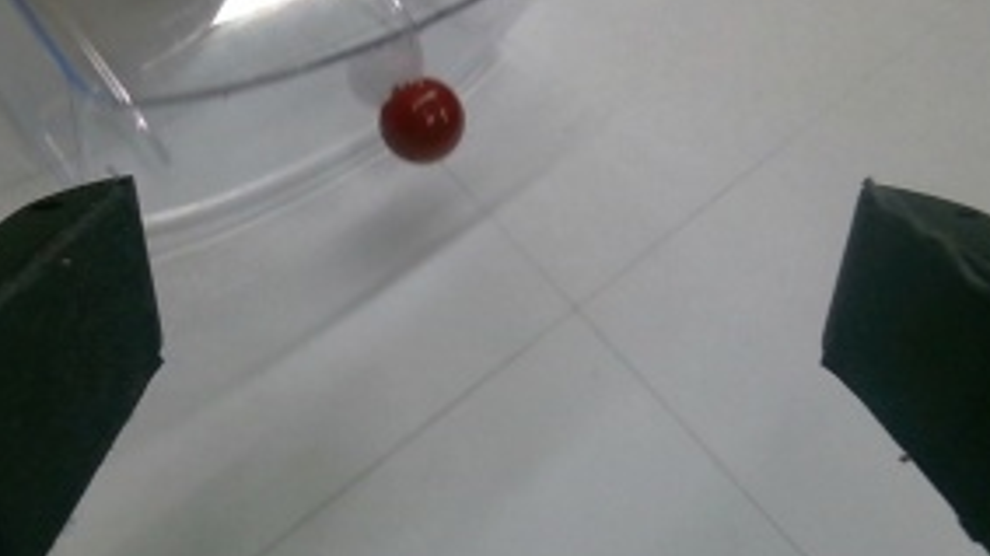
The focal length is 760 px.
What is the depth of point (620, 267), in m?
0.18
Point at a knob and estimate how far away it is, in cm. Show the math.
Position in the image: (421, 120)
Opposite edges: (421, 75), (421, 162)
Apparent size = 162 − 75 = 87 px
Physical size ≈ 1.7 cm
Distance = focal length × physical size / apparent size = 760 × 1.7 / 87 = 14.9 cm
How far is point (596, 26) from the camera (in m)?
0.22
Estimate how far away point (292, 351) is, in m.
0.15
